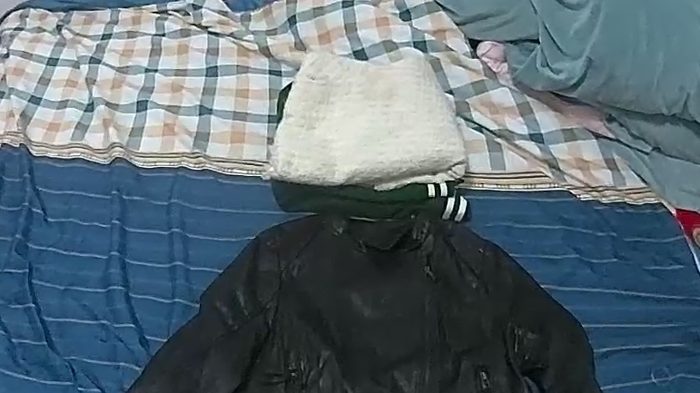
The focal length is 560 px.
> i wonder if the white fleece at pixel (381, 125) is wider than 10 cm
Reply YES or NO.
YES
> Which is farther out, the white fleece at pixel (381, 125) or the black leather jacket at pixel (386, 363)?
Looks like the white fleece.
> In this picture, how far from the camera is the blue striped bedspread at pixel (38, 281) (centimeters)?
The camera is 83.8 cm from the blue striped bedspread at pixel (38, 281).
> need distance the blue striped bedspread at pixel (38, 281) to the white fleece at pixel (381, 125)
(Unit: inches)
The distance is about 23.6 in.
